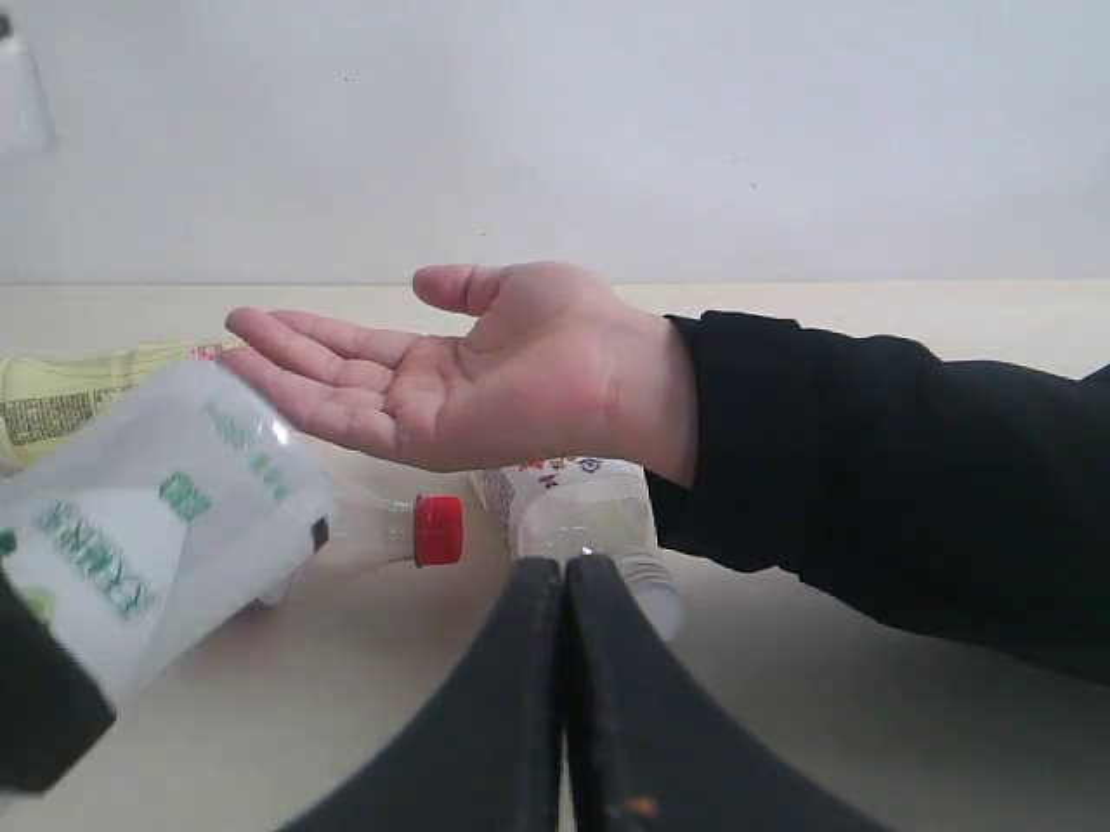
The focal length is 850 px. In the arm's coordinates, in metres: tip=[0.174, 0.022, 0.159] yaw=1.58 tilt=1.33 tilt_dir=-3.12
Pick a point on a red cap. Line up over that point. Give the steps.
Red cap: pixel (436, 531)
Where the gripper would land: below the image
Gap right in the image ~ -0.054 m
Gap up in the image ~ 0.184 m
Image right, in the arm's axes = (cos(yaw), sin(yaw)) = (cos(1.58), sin(1.58)) = (-0.009, 1.000)
Image up, in the arm's axes = (-sin(yaw), cos(yaw)) = (-1.000, -0.009)
Move = gap right * image right + gap up * image up = -0.054 * (-0.009, 1.000) + 0.184 * (-1.000, -0.009) = (-0.184, -0.056) m
Goal = tip + move = (0.174, 0.022) + (-0.184, -0.056) = (-0.010, -0.034) m
Length of the move = sqrt((-0.184)**2 + (-0.056)**2) = 0.192 m
Lined up to begin with (within 0.02 m)? 0.192 >= 0.02, so no
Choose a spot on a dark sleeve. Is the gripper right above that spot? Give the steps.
Dark sleeve: pixel (868, 468)
Where the gripper would land: below the image
Gap right in the image ~ 0.090 m
Gap up in the image ~ 0.115 m
Image right, in the arm's axes = (cos(yaw), sin(yaw)) = (cos(1.58), sin(1.58)) = (-0.009, 1.000)
Image up, in the arm's axes = (-sin(yaw), cos(yaw)) = (-1.000, -0.009)
Move = gap right * image right + gap up * image up = 0.090 * (-0.009, 1.000) + 0.115 * (-1.000, -0.009) = (-0.116, 0.089) m
Goal = tip + move = (0.174, 0.022) + (-0.116, 0.089) = (0.058, 0.111) m
Length of the move = sqrt((-0.116)**2 + 0.089**2) = 0.146 m
Lined up (within 0.02 m)? 0.146 >= 0.02, so no
